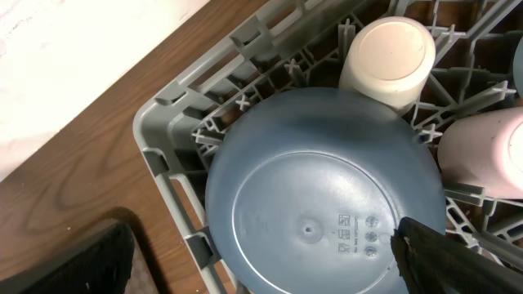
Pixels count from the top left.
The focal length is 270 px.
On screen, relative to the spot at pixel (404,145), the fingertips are lower.
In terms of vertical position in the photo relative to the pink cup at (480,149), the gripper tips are further down.
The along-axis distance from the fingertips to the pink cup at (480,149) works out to 9.2 cm.
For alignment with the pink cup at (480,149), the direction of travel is right.
